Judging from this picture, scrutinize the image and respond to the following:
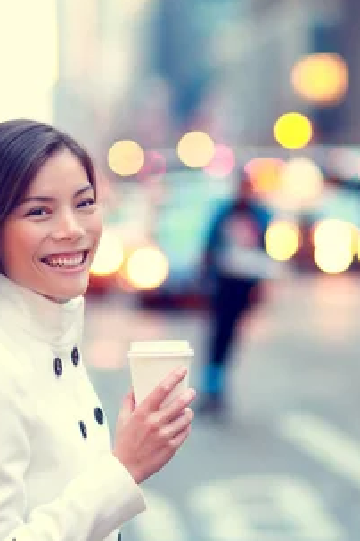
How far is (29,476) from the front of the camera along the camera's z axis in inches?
116

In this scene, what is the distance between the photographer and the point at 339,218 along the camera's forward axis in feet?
131

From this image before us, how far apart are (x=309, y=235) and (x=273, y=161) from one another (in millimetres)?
23844

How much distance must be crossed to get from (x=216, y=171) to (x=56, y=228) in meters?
37.5

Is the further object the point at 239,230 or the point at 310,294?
the point at 310,294

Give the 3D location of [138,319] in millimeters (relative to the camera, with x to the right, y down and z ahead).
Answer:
(-579, 677, 26302)

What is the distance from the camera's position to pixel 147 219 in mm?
30396

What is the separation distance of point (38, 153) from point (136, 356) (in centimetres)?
39

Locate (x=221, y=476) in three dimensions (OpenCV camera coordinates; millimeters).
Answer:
(252, 1238, 11467)

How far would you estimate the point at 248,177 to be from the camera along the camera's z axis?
1553 cm

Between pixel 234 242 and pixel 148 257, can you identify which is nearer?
pixel 234 242

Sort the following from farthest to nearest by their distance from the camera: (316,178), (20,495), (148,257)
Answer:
(316,178) → (148,257) → (20,495)

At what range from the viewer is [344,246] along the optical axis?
38936mm

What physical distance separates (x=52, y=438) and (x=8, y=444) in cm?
11

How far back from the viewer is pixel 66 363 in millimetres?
3068

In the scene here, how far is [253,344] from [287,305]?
754 centimetres

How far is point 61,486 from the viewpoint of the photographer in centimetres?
297

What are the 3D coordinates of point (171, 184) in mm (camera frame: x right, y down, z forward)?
(-143, -1543, 33912)

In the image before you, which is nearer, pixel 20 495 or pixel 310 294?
pixel 20 495

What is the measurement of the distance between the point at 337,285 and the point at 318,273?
4.13 metres

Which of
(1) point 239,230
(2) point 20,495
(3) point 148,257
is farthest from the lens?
(3) point 148,257

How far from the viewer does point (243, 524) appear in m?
9.78

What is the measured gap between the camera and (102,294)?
99.9 ft
